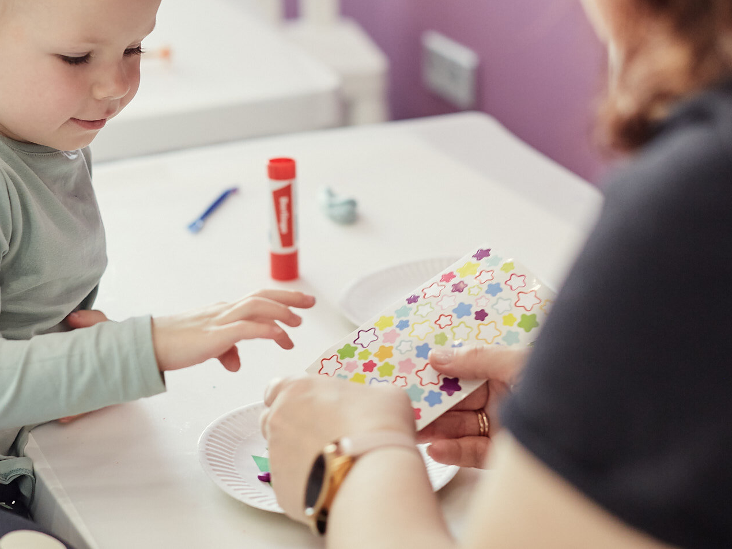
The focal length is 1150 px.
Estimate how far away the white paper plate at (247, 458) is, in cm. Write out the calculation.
Endpoints: (206, 427), (437, 489)
Physical size ~ 19.2 cm
Size in the image = sqrt((437 - 206)**2 + (489 - 427)**2) = 239 px
Depth = focal length * physical size / size in the image = 1150 * 19.2 / 239 = 92.4 cm
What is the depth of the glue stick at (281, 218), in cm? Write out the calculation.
Endpoints: (281, 157), (284, 280)
Physical size ~ 13.1 cm
Size in the image = sqrt((284 - 281)**2 + (280 - 157)**2) = 123 px
Depth = focal length * physical size / size in the image = 1150 * 13.1 / 123 = 122.5 cm
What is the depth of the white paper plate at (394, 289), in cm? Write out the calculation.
Endpoints: (351, 322), (453, 257)
Physical size ~ 12.5 cm
Size in the image = sqrt((453 - 351)**2 + (322 - 257)**2) = 121 px
Depth = focal length * physical size / size in the image = 1150 * 12.5 / 121 = 118.8 cm
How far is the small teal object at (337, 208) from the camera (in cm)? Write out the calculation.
Endpoints: (322, 200), (357, 216)
Physical size ~ 4.6 cm
Size in the image = sqrt((357 - 322)**2 + (216 - 200)**2) = 38 px
Depth = focal length * physical size / size in the image = 1150 * 4.6 / 38 = 139.2 cm
